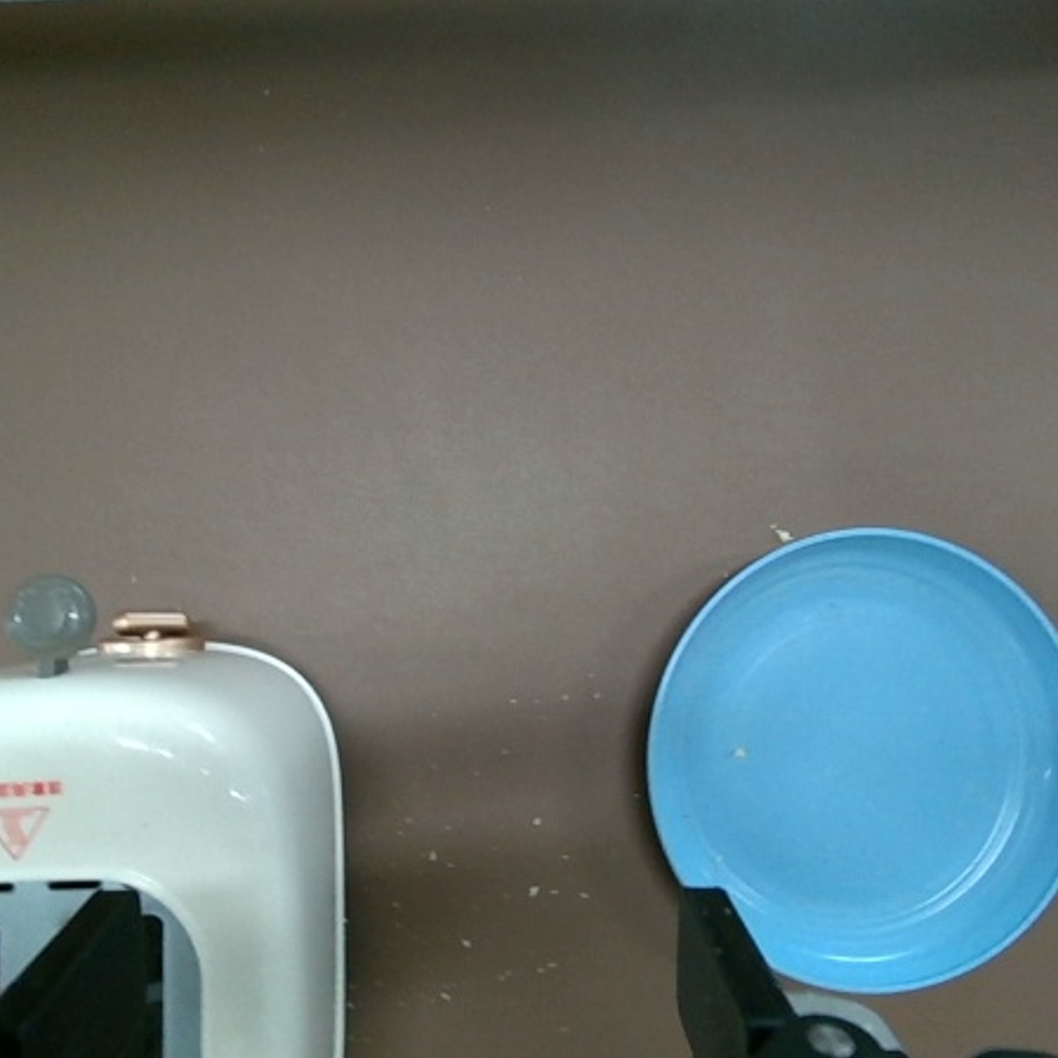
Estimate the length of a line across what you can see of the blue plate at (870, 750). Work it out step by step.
True size ≈ 19.7 cm
Edge pixels: (709, 604), (1040, 910)
Apparent size = √((1040 - 709)² + (910 - 604)²) = 451 px
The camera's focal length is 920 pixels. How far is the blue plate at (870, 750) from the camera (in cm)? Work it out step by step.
Distance = focal length × true size / apparent size = 920 × 19.7 / 451 = 40.2 cm
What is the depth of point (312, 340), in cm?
40.2
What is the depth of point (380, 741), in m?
0.395
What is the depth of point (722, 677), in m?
0.397
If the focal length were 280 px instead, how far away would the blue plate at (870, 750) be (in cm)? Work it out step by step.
Distance = focal length × true size / apparent size = 280 × 19.7 / 451 = 12.2 cm
